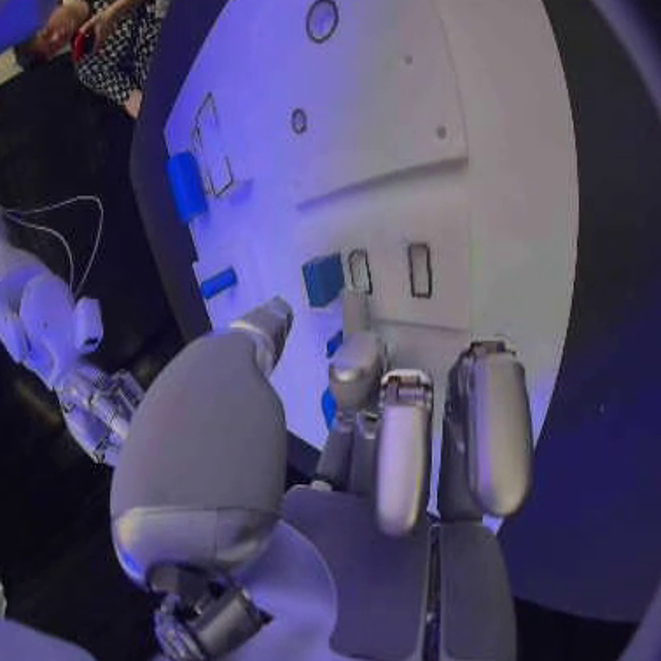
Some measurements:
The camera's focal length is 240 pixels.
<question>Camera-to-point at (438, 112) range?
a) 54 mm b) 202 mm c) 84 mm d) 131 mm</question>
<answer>c) 84 mm</answer>
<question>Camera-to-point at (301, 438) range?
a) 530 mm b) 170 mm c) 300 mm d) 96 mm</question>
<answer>c) 300 mm</answer>
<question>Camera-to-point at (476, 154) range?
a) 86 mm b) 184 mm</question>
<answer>a) 86 mm</answer>
